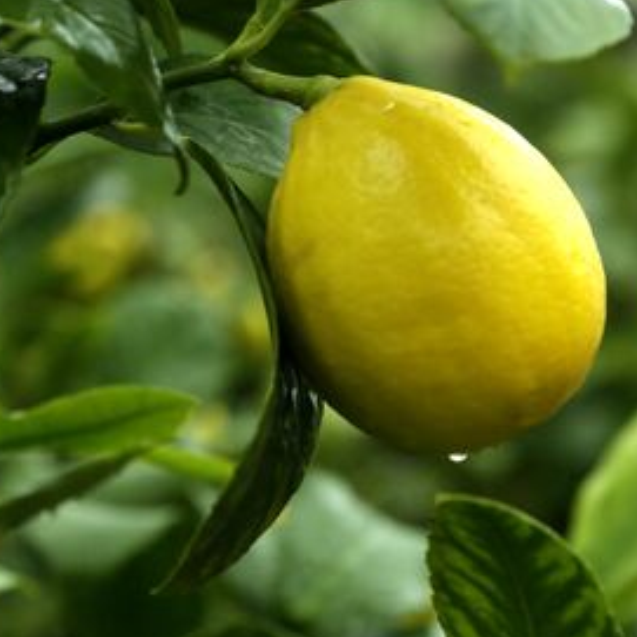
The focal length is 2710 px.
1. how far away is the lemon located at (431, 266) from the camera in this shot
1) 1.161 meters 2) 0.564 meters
2)
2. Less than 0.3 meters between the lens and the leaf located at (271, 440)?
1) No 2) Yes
1)
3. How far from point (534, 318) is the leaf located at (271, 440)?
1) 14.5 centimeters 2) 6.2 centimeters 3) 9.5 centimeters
2)
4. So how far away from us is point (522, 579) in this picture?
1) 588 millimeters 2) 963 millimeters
1)
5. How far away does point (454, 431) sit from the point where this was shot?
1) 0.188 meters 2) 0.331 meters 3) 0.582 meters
3)
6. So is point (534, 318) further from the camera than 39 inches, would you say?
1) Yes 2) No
2)
